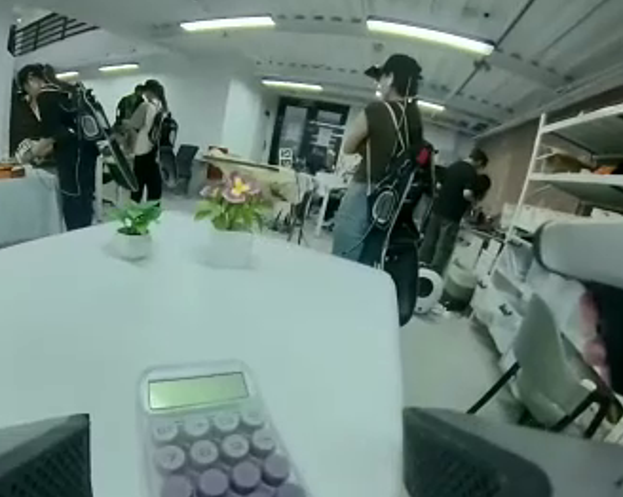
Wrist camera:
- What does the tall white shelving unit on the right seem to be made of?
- The shelving unit seems to be made of painted metal.
- Is the spot at (x=139, y=78) nearer than 200 cm to the camera or not? Write 1 for yes and 0 for no.
- 0
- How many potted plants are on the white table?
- There are two potted plants on the white table.
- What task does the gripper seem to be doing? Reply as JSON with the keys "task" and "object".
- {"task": "reaching toward an item on the white table, perhaps to pick it up", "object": "calculator"}
- how far away is the spot at (x=339, y=40) from the camera in this shot
Give it in cm.
- 376 cm
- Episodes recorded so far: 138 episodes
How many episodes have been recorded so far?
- So far, 138 episodes have been recorded.
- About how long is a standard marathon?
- About 42.2 kilometres
